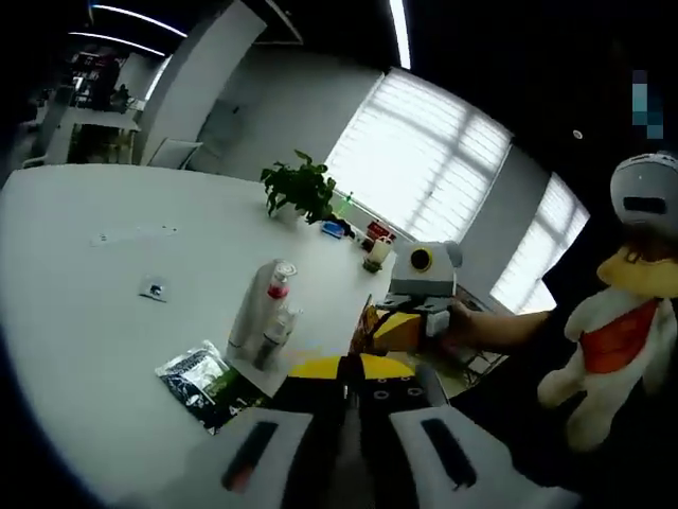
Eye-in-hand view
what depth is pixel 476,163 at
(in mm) approx. 2055 millimetres
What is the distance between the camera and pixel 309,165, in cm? approx. 107.4 centimetres
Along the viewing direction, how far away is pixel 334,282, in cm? approx. 79.3 centimetres
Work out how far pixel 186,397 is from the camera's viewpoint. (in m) approx. 0.197 metres
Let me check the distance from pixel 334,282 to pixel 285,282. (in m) approx. 0.461 metres
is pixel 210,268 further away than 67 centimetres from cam no
